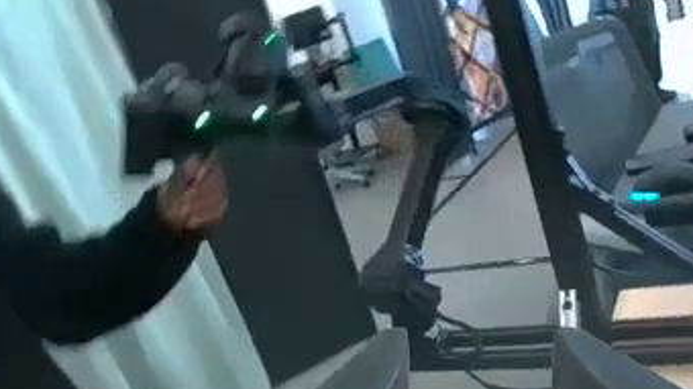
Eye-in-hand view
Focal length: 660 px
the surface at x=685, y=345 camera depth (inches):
28.0
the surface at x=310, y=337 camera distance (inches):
111.7
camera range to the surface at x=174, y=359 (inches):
90.6
